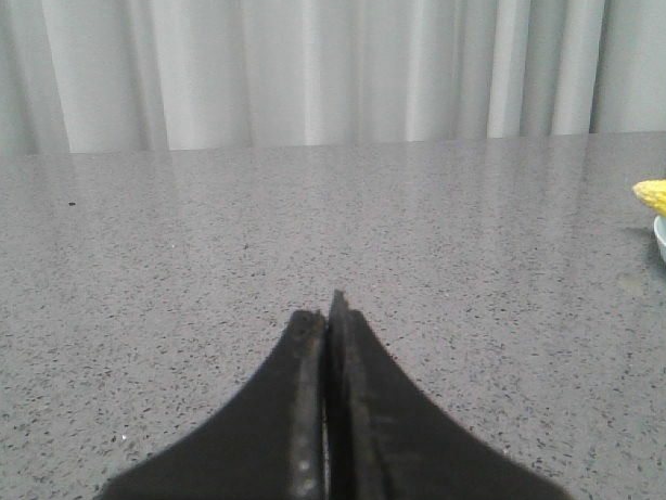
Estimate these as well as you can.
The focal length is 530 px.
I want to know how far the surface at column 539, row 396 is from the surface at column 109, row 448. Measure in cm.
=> The direct distance between the surface at column 539, row 396 and the surface at column 109, row 448 works out to 18.3 centimetres.
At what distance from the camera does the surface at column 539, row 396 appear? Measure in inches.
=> From the viewpoint of this photo, the surface at column 539, row 396 is 9.4 inches away.
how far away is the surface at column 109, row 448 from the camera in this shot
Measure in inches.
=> The surface at column 109, row 448 sits 8.7 inches from the camera.
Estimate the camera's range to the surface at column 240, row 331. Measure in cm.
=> The camera sees the surface at column 240, row 331 at a depth of 29.5 centimetres.
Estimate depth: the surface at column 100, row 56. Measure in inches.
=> In this image, the depth of the surface at column 100, row 56 is roughly 25.6 inches.
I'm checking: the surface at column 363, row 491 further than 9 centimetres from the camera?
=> no
